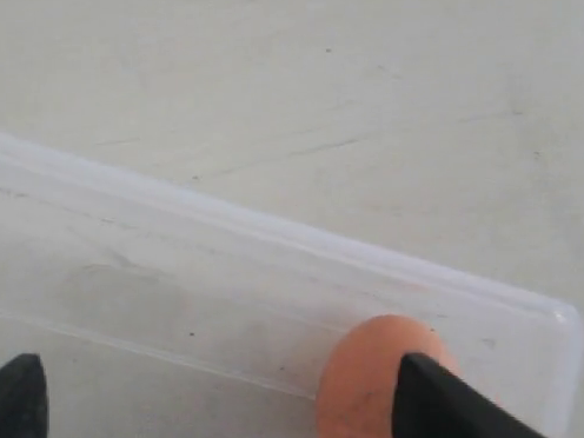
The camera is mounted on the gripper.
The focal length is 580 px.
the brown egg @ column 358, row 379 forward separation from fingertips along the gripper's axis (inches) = 1.5
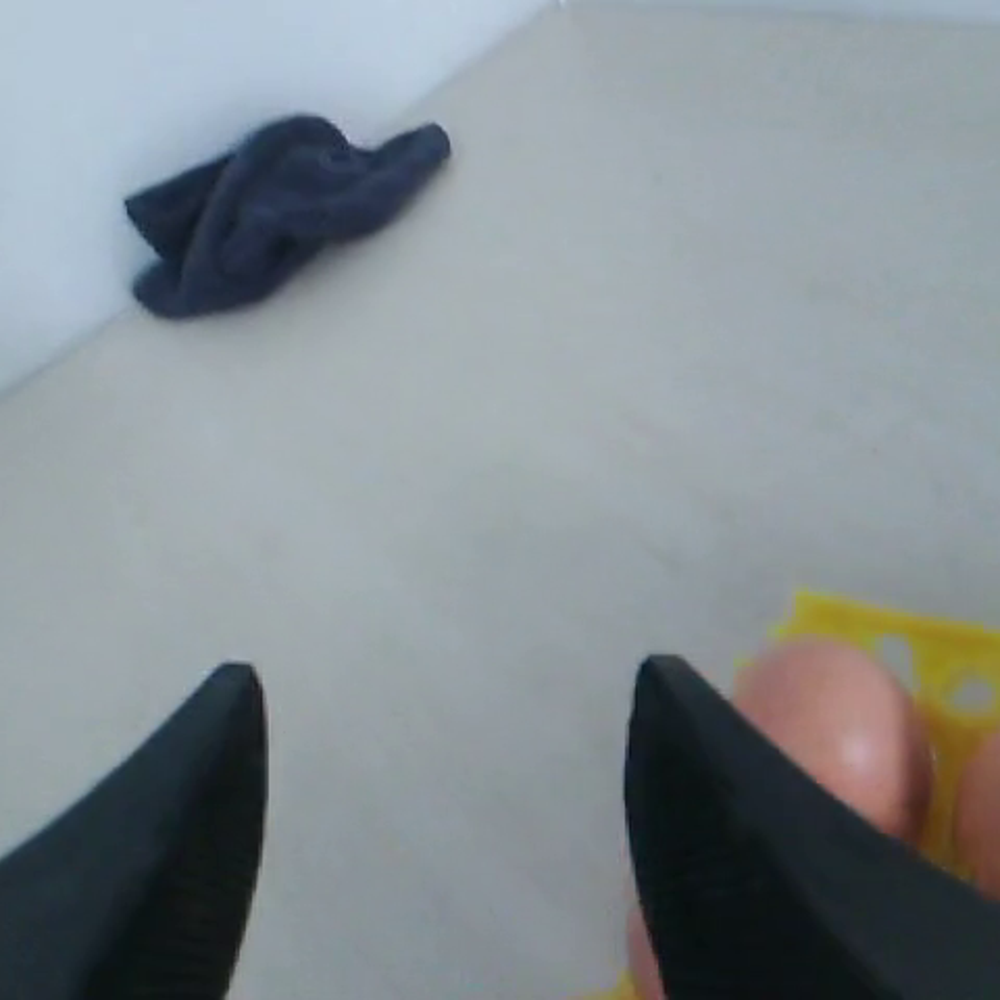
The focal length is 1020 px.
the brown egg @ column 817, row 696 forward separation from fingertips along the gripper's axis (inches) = 3.2
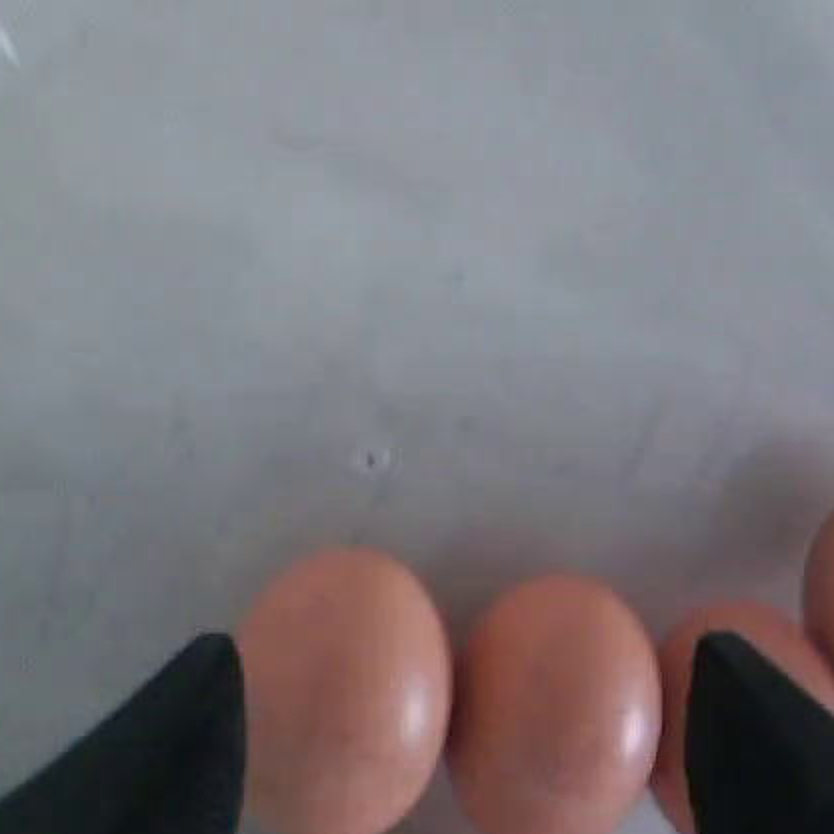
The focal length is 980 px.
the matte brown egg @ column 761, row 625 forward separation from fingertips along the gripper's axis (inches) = 3.1
